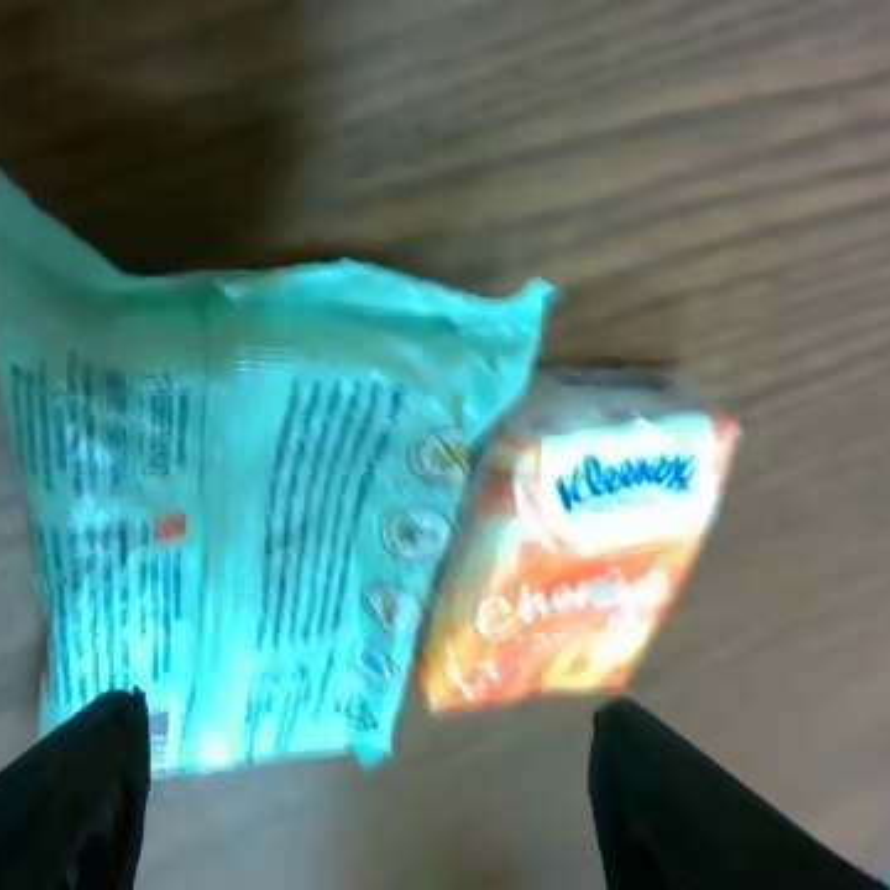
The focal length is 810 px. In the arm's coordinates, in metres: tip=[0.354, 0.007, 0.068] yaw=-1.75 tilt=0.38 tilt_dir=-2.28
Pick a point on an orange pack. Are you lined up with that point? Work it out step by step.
Orange pack: at (584, 574)
Where the gripper would land: (289, 510)
Offset right in the picture ≈ 0.057 m
Offset up in the picture ≈ -0.029 m
Picture right, in the arm's axes = (cos(yaw), sin(yaw)) = (cos(-1.75), sin(-1.75)) = (-0.178, -0.984)
Picture up, in the arm's axes = (-sin(yaw), cos(yaw)) = (0.984, -0.178)
Move = offset right × picture right + offset up × picture up = 0.057 × (-0.178, -0.984) + (-0.029) × (0.984, -0.178) = (-0.039, -0.051) m
New position = tip + move = (0.354, 0.007) + (-0.039, -0.051) = (0.315, -0.044) m
Length of the move = √((-0.039)² + (-0.051)²) = 0.064 m
Lined up (within 0.02 m)? 0.064 ≥ 0.02, so no
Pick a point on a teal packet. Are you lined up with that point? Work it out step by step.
Teal packet: at (221, 505)
Where the gripper would land: (289, 510)
Offset right in the picture ≈ -0.010 m
Offset up in the picture ≈ 0.003 m
Picture right, in the arm's axes = (cos(yaw), sin(yaw)) = (cos(-1.75), sin(-1.75)) = (-0.178, -0.984)
Picture up, in the arm's axes = (-sin(yaw), cos(yaw)) = (0.984, -0.178)
Move = offset right × picture right + offset up × picture up = -0.010 × (-0.178, -0.984) + 0.003 × (0.984, -0.178) = (0.005, 0.009) m
New position = tip + move = (0.354, 0.007) + (0.005, 0.009) = (0.359, 0.016) m
Length of the move = √(0.005² + 0.009²) = 0.010 m
Lined up (within 0.02 m)? 0.010 < 0.02, so yes
